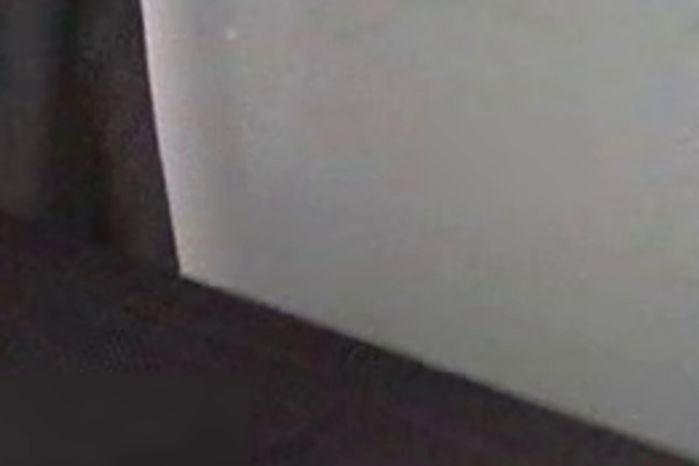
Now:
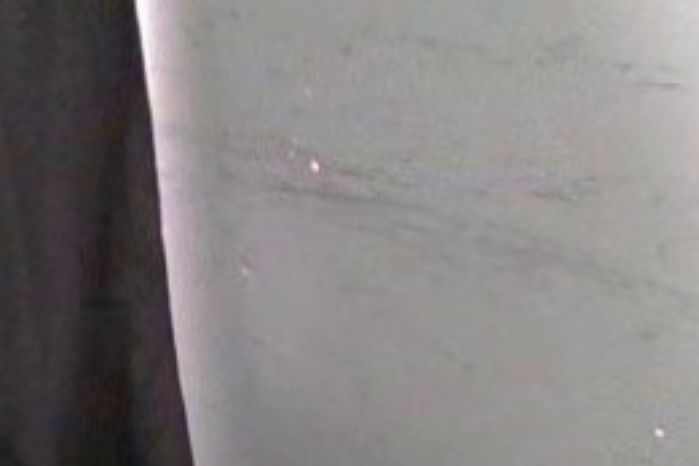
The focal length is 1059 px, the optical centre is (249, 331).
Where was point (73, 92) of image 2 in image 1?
out of view
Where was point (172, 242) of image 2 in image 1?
[150, 11]
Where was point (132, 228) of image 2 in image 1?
out of view
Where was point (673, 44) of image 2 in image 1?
out of view
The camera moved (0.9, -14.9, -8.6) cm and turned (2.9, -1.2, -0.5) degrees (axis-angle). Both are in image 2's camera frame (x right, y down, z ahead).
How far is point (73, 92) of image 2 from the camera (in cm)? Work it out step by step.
Match in image 1: out of view, so can't triangulate
Estimated depth ≈ 91.4 cm
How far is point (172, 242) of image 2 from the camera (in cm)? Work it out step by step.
Match in image 1: (150, 11)
Lens distortion: small
Corrected for the turn = (150, 11) rotated by (-2.9, 1.2, 0.5) degrees = (176, 68)
Parallax in y = 68 - 242 = -174 px
Pixels from centre = 68 - 331 = -263 px
Depth = (focal length * move down - pixels from centre * move ahead) / parallax = (1059 * (-14.9) - (-263) * (-8.6)) / (-174) = (-15779.1 - 2261.8) / (-174) = -18040.9 / (-174) = 103.7 cm
